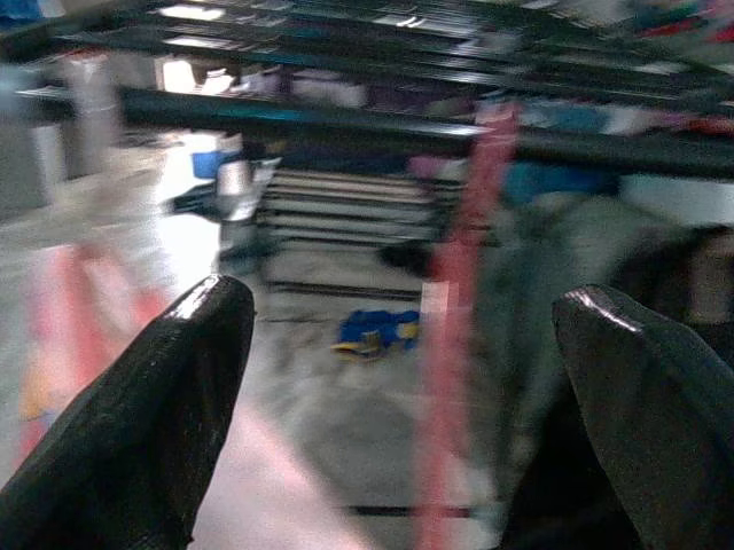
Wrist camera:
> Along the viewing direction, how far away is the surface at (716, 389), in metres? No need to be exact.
0.06m
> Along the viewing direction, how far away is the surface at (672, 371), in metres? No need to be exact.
0.07m
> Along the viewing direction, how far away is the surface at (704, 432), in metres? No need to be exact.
0.06m
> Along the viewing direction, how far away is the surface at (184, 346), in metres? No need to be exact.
0.07m
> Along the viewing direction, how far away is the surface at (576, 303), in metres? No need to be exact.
0.09m
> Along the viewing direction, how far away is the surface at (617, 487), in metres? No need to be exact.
0.08m
